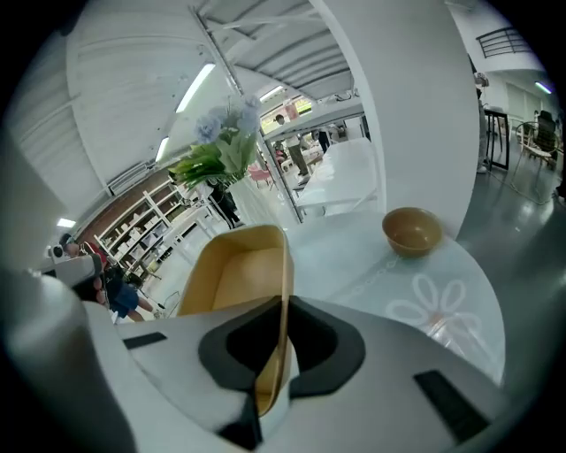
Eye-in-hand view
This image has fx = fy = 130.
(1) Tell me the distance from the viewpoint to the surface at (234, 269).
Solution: 15.7 centimeters
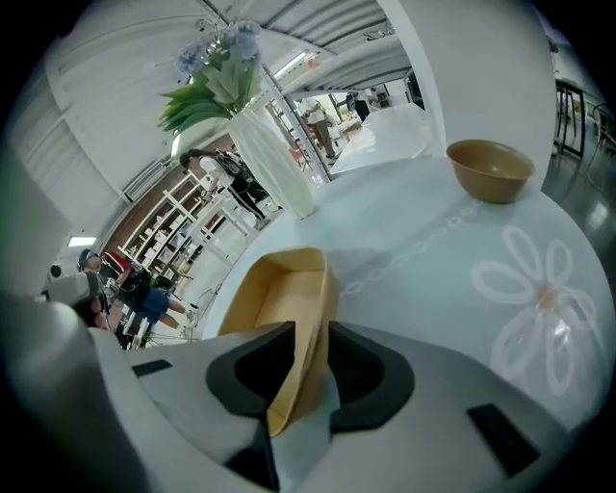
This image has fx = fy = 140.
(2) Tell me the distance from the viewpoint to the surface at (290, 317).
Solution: 16.2 centimeters
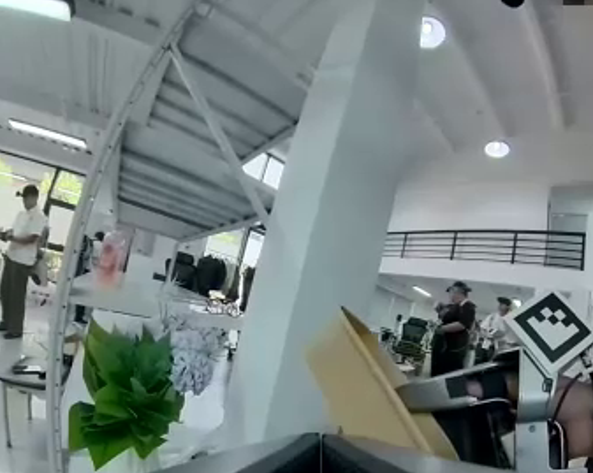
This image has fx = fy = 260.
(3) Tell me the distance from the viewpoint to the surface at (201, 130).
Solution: 137.2 centimeters
